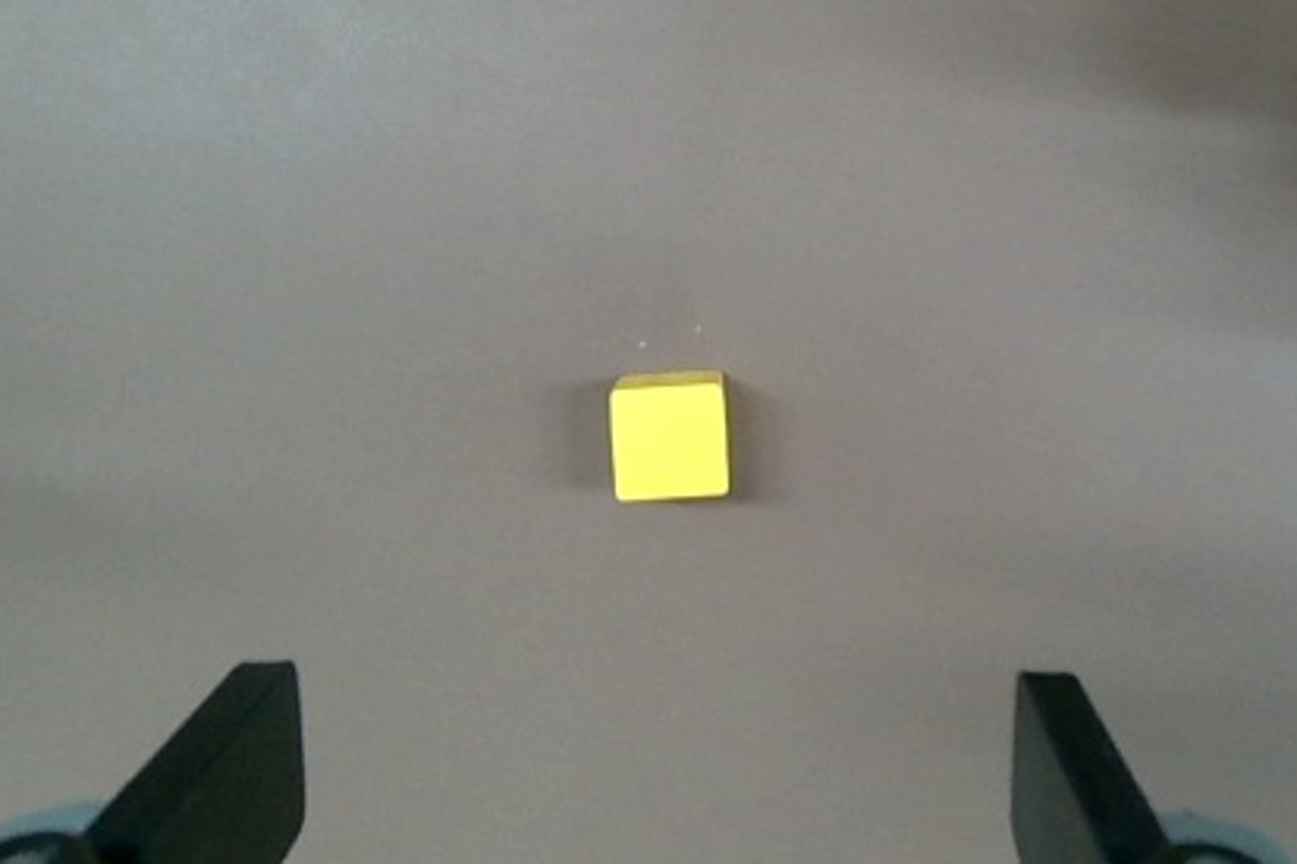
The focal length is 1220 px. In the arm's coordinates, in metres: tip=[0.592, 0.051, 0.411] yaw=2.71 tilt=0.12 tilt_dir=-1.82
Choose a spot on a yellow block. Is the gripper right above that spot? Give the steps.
Yellow block: pixel (667, 419)
Spot straight below the gripper: (737, 383)
Gap right in the picture ≈ -0.030 m
Gap up in the picture ≈ -0.009 m
Picture right, in the arm's axes = (cos(yaw), sin(yaw)) = (cos(2.71), sin(2.71)) = (-0.908, 0.418)
Picture up, in the arm's axes = (-sin(yaw), cos(yaw)) = (-0.418, -0.908)
Move = gap right * picture right + gap up * picture up = -0.030 * (-0.908, 0.418) + (-0.009) * (-0.418, -0.908) = (0.031, -0.004) m
Goal = tip + move = (0.592, 0.051) + (0.031, -0.004) = (0.623, 0.047) m
Length of the move = sqrt(0.031^2 + (-0.004)^2) = 0.031 m
Lined up (within 0.02 m)? 0.031 >= 0.02, so no
